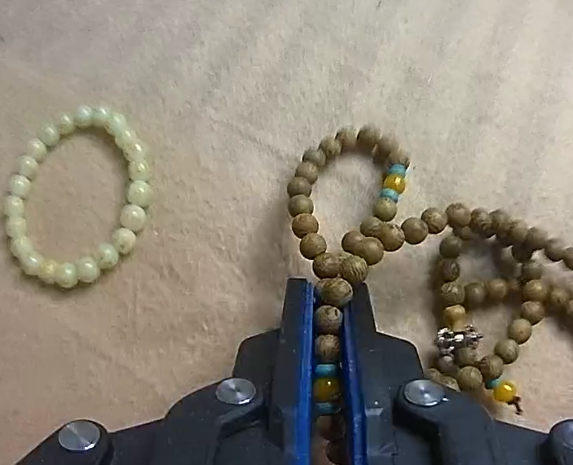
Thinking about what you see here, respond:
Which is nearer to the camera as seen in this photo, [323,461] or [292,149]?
[323,461]

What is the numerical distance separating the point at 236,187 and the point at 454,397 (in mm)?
94

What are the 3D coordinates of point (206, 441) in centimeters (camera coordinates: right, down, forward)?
(-1.2, 3.1, 6.9)

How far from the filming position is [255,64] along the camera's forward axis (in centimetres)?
16.5

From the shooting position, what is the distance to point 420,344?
0.131 m

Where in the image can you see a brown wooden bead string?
(526, 290)

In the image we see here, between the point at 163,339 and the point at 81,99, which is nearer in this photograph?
the point at 163,339

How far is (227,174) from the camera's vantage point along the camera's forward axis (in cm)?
15.3

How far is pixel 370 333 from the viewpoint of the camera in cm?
10.0

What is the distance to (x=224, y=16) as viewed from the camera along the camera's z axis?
6.82 inches

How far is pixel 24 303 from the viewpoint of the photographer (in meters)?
0.147

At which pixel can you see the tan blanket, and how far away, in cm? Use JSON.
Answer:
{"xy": [232, 5], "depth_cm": 17.5}

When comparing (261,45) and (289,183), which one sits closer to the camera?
(289,183)

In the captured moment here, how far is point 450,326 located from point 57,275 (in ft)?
0.382

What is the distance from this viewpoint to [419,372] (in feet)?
0.293

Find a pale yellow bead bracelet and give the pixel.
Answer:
[81, 196]

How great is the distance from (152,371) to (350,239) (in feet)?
0.222

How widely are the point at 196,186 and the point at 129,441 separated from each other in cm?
9.3

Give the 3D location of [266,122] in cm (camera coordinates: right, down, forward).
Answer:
(-0.7, -3.5, 15.7)

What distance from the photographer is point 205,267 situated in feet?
0.474
